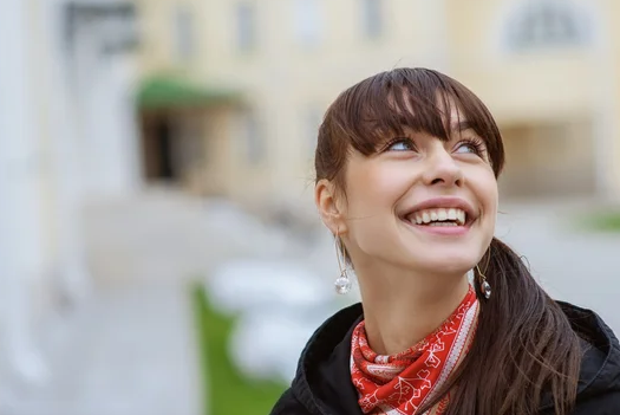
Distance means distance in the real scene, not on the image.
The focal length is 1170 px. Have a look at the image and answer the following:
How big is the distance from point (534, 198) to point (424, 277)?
32061 millimetres

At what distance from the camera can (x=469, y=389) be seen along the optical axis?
1747 millimetres

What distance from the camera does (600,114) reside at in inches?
1271

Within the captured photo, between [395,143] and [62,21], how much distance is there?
49.6ft

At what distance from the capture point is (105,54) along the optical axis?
870 inches

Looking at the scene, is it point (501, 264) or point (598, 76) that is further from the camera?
point (598, 76)

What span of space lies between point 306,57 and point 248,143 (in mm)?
2832

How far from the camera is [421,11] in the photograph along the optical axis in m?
31.8

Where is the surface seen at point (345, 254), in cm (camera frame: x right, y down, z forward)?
(6, 8, 203)

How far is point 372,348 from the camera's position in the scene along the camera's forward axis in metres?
1.93

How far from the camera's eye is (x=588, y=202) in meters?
30.7

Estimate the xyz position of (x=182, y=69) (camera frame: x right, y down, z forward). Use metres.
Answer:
(-3.48, -3.77, 31.99)

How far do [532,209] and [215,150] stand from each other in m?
8.91

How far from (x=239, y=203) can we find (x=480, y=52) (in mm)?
8162

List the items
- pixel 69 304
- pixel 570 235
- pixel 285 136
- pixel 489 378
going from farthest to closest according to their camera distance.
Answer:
pixel 285 136 > pixel 570 235 > pixel 69 304 > pixel 489 378

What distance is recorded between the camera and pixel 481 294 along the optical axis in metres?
1.89

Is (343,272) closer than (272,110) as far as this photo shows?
Yes

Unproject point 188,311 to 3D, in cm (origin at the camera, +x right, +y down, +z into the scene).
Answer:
(-135, 115, 1303)

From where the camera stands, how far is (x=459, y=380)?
1.78m

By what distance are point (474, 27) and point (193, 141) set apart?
8.44 metres

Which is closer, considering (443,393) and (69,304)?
(443,393)

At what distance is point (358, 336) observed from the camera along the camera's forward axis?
6.41 feet

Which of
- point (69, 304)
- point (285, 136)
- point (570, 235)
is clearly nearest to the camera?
point (69, 304)
